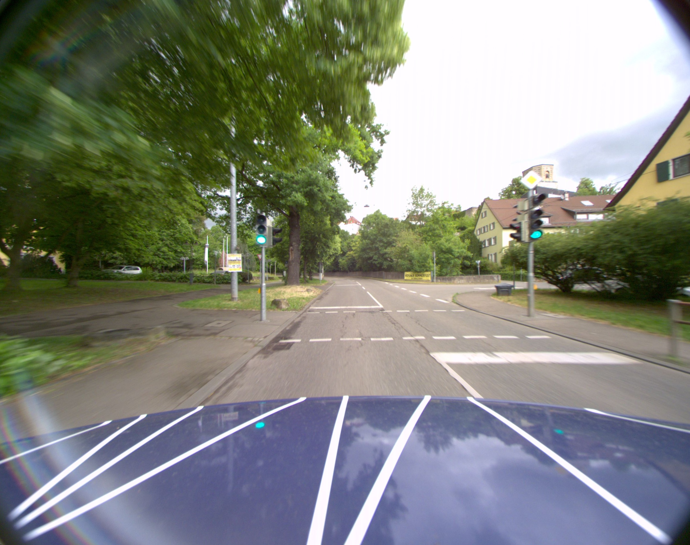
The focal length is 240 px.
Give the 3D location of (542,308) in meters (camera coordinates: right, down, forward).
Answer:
(7.59, 1.28, 9.38)

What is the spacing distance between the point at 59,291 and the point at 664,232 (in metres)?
25.2

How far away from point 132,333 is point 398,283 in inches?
1035

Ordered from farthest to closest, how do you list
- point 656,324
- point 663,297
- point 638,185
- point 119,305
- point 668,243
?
point 638,185 > point 119,305 > point 663,297 > point 668,243 > point 656,324

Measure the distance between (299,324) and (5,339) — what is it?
269 inches

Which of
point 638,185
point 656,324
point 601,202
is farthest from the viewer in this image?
point 601,202

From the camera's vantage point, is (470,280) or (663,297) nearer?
(663,297)

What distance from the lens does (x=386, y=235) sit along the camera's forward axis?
43.4 m

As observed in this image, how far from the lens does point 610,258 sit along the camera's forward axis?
26.8 feet

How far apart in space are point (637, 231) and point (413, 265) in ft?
79.6

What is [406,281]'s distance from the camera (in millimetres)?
31698

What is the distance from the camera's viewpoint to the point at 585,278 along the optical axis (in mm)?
10217

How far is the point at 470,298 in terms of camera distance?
1425 centimetres

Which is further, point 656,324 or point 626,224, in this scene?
point 626,224

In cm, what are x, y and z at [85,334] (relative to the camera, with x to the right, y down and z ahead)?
(-672, 153, 623)

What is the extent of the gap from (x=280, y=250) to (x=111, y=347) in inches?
920

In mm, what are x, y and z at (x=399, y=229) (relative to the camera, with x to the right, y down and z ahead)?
(9505, -8113, 43058)

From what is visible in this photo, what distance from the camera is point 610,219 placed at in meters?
8.68

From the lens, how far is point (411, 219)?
153ft

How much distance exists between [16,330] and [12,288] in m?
6.75

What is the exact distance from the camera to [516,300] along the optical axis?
12.1 metres

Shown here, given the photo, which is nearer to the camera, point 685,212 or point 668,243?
point 668,243

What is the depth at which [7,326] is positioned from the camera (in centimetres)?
690
